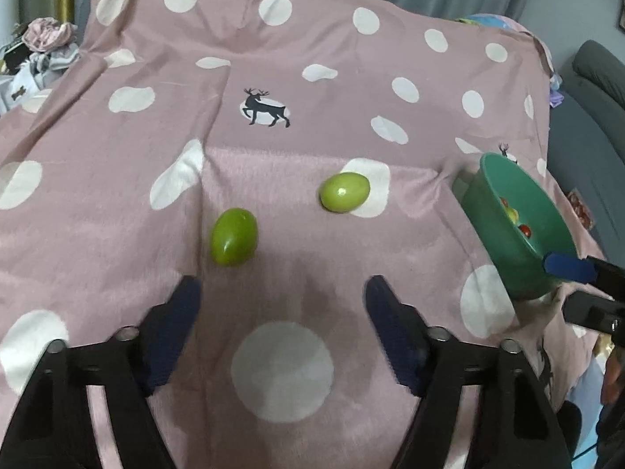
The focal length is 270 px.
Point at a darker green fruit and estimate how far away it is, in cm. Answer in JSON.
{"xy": [234, 230], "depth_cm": 18.5}
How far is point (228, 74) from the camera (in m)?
0.412
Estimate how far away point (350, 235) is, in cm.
24.4
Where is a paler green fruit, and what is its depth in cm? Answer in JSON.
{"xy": [344, 192], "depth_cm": 24.1}
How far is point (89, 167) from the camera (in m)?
0.222
